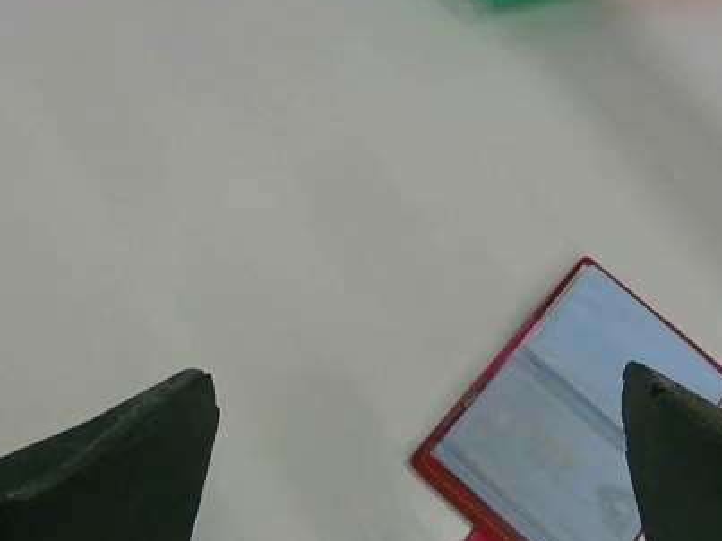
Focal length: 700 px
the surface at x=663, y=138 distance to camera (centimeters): 44
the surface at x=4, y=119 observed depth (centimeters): 36
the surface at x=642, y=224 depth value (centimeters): 40
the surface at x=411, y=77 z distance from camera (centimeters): 42
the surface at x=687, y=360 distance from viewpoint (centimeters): 35
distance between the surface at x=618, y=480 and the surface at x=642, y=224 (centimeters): 16
